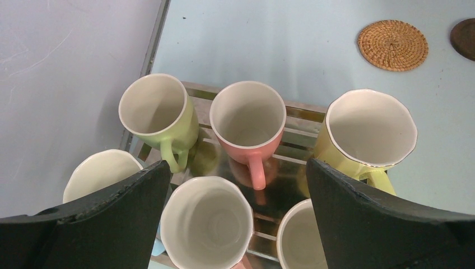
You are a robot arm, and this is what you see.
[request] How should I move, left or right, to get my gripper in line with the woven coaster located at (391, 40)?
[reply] Right, no doubt.
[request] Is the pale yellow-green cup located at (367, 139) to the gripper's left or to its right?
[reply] That's right.
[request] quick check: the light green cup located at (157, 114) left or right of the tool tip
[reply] I'm going with left.
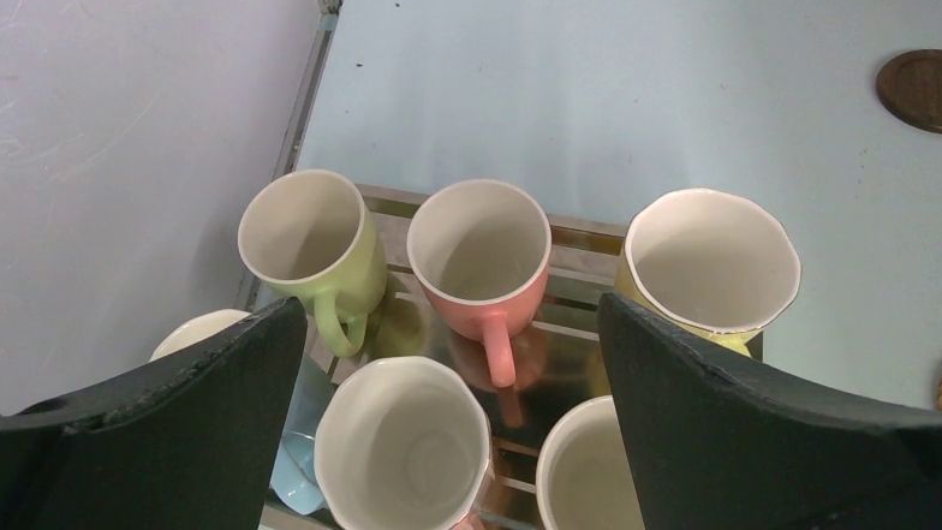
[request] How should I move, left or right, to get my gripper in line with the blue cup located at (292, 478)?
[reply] Left, no doubt.
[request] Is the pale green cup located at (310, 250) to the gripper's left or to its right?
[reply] That's left.
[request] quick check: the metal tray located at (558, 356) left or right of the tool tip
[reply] I'm going with right.
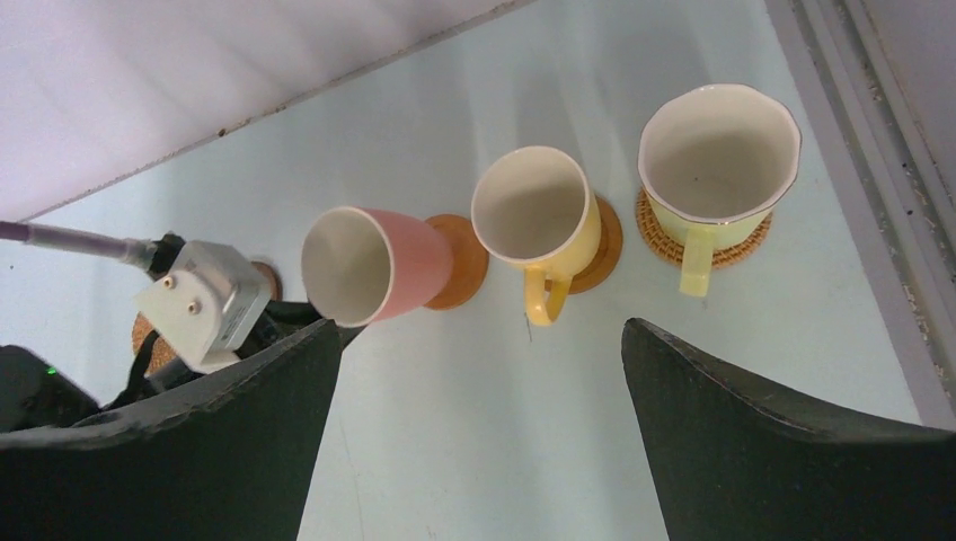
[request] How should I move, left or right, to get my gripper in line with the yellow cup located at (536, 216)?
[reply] Right, no doubt.
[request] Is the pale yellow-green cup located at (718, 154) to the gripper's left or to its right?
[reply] That's right.
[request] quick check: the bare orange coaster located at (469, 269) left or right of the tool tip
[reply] I'm going with left.
